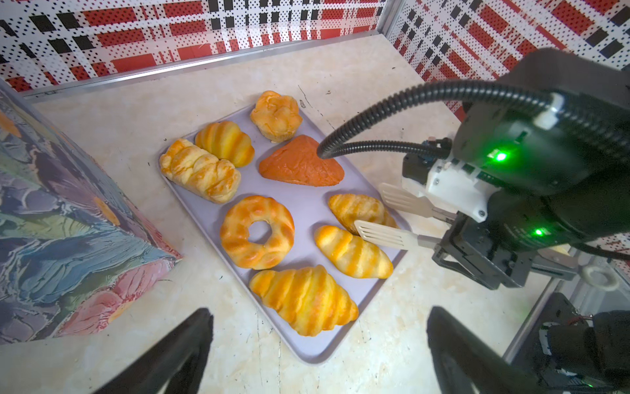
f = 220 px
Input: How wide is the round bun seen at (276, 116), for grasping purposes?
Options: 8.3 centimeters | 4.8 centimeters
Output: 8.3 centimeters
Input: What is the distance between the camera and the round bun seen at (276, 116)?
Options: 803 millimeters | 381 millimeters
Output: 381 millimeters
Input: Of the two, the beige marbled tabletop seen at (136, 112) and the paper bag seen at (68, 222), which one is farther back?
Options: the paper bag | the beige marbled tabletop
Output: the beige marbled tabletop
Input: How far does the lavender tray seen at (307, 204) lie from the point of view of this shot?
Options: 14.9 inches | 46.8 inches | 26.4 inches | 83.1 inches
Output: 14.9 inches
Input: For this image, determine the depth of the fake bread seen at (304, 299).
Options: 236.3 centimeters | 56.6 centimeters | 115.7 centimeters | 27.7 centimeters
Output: 27.7 centimeters
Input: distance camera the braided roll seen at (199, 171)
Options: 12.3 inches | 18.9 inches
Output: 12.3 inches
